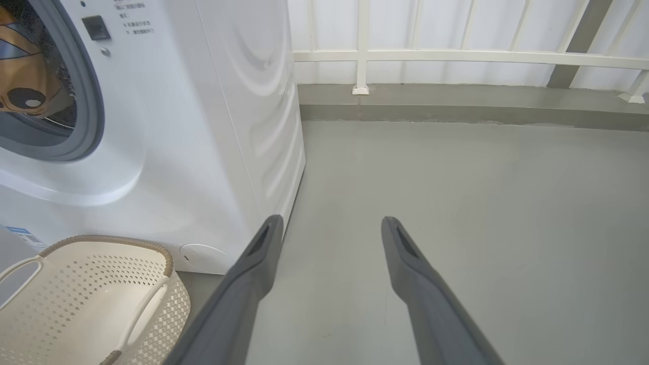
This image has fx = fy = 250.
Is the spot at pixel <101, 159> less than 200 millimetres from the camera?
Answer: No
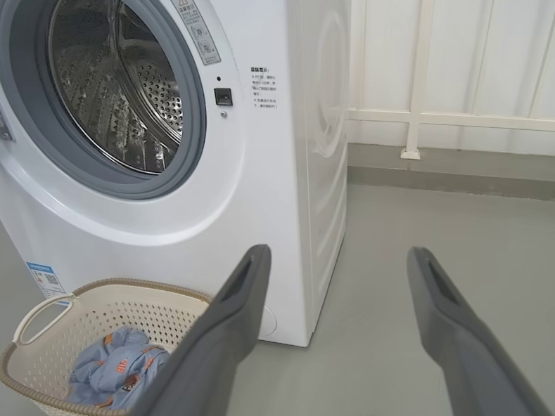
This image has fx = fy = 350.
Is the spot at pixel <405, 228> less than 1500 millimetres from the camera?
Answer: Yes
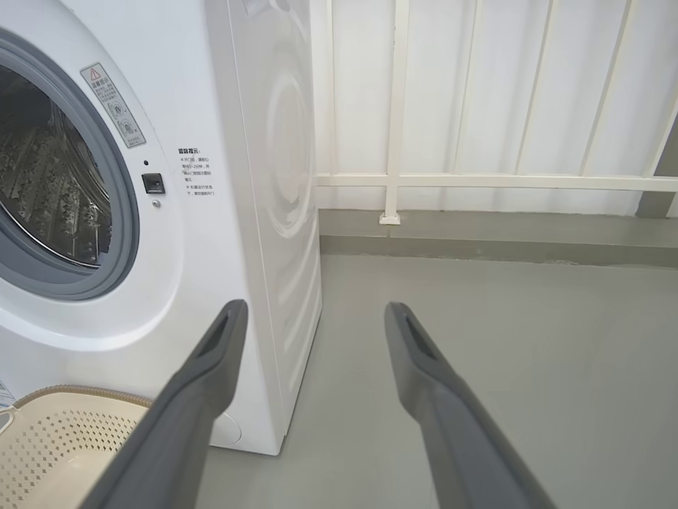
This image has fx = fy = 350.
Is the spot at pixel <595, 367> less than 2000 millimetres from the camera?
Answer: Yes
